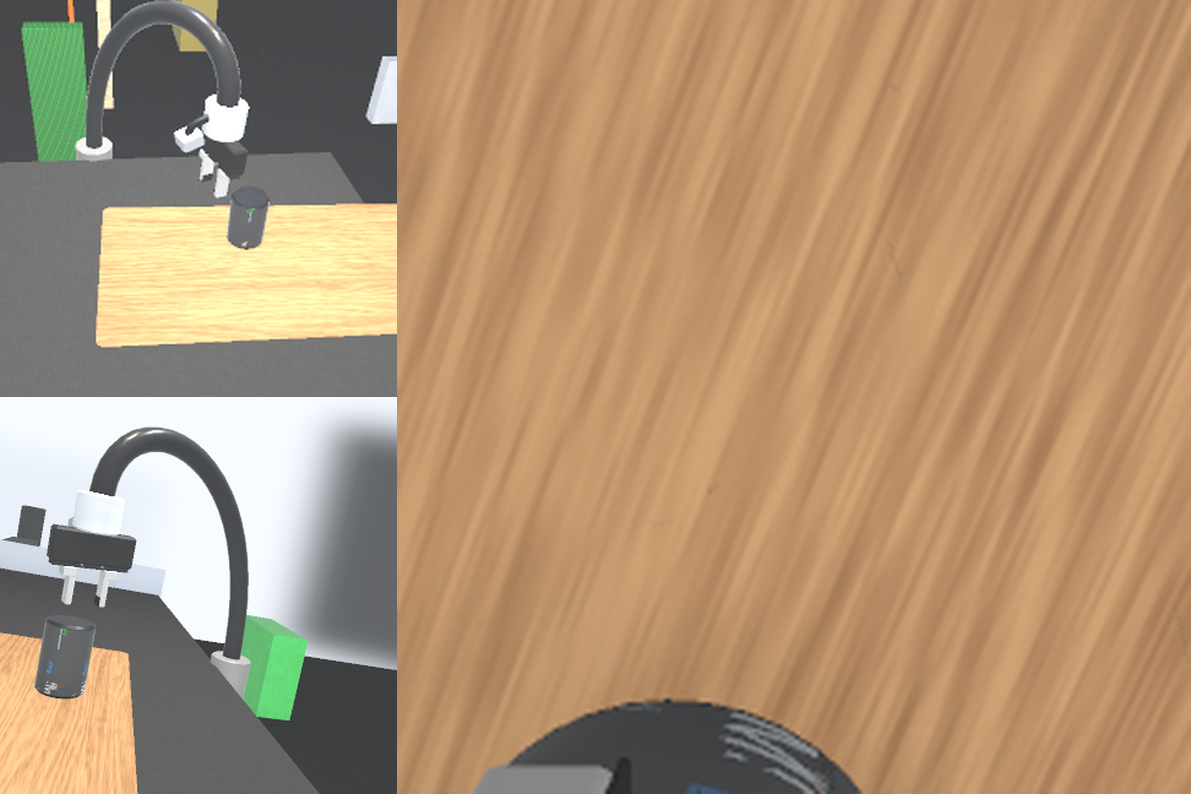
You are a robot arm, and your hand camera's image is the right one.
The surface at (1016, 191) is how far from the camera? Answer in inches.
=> 9.1 in
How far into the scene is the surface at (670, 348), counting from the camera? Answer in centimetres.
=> 23.8 cm
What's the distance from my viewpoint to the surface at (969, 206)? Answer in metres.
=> 0.232 m
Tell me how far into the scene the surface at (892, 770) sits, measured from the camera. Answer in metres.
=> 0.247 m
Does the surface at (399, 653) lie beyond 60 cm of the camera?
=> no
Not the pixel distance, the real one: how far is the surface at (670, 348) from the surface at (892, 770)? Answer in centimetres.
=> 7.7 cm
